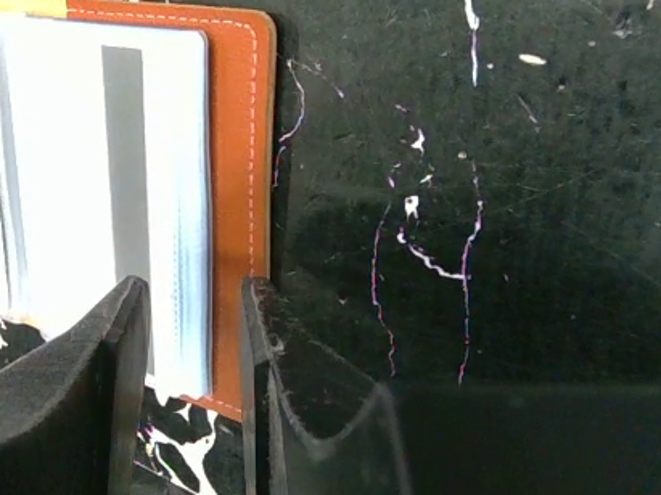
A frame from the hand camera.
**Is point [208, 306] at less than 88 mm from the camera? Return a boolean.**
False

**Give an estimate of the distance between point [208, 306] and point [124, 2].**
Approximately 7.6 cm.

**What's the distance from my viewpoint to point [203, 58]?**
Approximately 14.4 cm.

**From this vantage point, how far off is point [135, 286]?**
Approximately 13.4 cm.

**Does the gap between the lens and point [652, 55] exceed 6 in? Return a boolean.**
False

